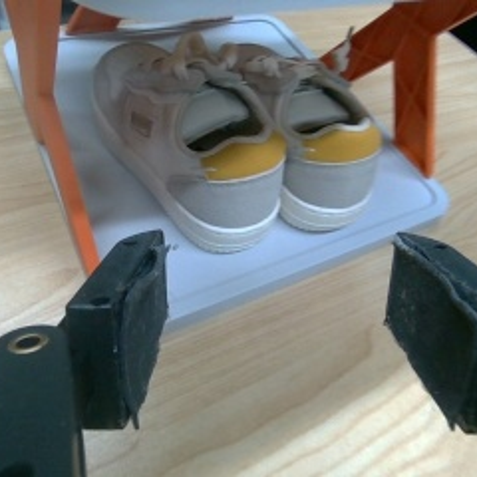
Operator: What's the sneaker at column 191, row 134's width? Tell me briefly.
Robot: My estimate is 8.1 centimetres.
Operator: How far off is the sneaker at column 191, row 134 from whoever took this picture? Tell me briefly.
Robot: Estimated at 21.3 centimetres.
